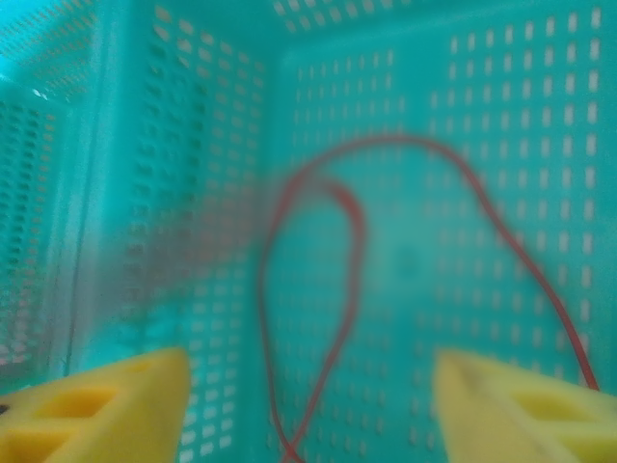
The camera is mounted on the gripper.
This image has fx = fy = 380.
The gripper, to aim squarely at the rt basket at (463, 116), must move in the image up.
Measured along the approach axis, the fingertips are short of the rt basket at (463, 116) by 14 cm.
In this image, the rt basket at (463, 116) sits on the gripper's right.
